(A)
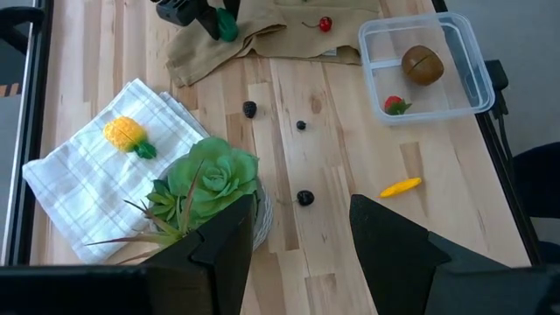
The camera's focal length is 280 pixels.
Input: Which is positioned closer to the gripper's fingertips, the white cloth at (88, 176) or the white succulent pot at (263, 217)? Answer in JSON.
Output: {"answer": "white succulent pot"}
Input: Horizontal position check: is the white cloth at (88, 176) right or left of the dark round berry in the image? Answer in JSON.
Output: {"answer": "left"}
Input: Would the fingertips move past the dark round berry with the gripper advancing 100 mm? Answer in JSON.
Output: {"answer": false}
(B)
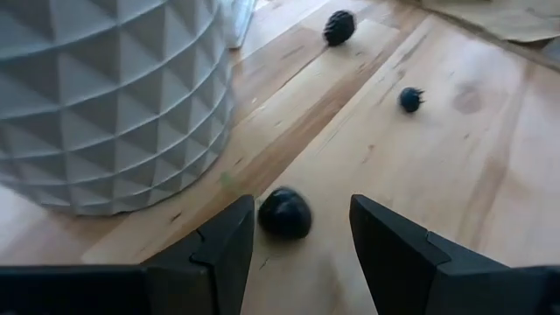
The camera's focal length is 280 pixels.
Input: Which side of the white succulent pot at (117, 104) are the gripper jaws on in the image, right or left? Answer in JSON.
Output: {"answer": "right"}
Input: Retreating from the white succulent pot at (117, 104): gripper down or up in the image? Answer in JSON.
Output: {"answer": "down"}
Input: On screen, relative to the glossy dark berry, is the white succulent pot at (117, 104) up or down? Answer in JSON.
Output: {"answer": "up"}
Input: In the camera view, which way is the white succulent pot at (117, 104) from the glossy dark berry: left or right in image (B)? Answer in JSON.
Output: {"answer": "left"}
